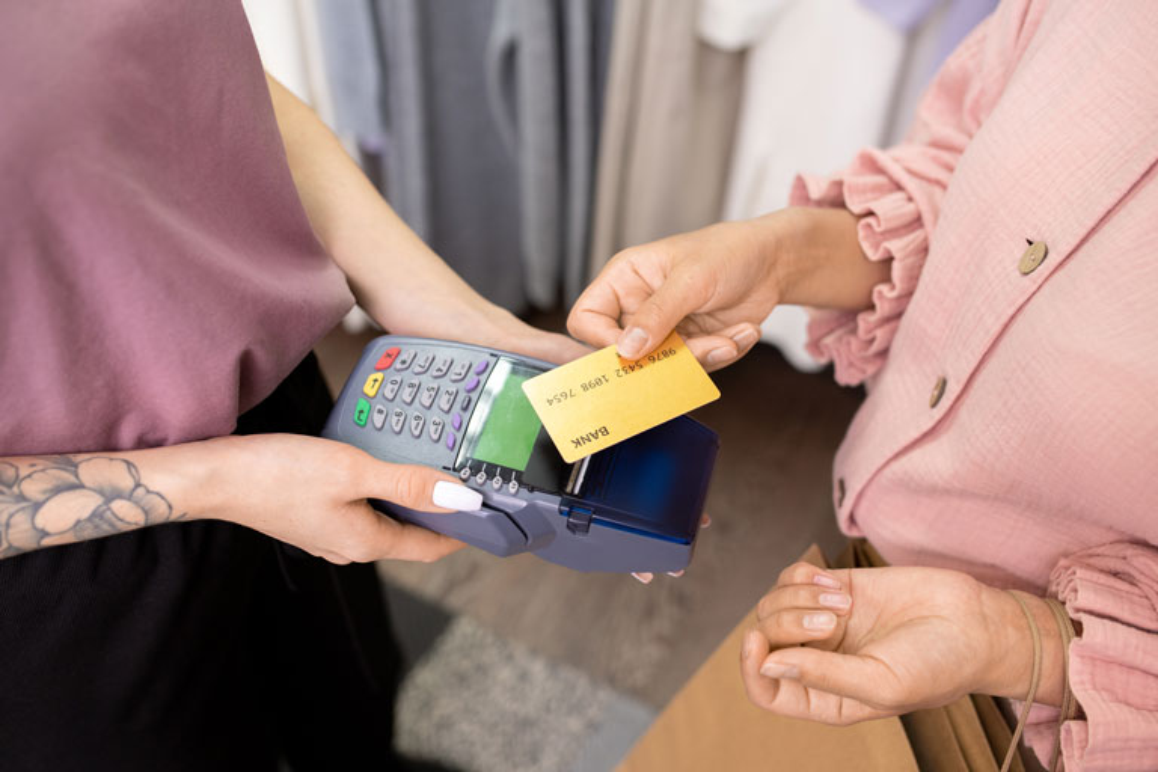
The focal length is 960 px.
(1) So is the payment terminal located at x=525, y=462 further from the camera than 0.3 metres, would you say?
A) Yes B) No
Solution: A
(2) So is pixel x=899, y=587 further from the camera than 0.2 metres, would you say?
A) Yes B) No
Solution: A
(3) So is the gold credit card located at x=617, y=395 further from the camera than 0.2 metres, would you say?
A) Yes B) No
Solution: A
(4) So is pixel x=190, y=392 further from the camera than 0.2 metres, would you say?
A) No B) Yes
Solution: B
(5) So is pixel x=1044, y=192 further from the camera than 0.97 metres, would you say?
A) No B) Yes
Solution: A
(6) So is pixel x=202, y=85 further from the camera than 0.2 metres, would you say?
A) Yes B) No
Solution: A
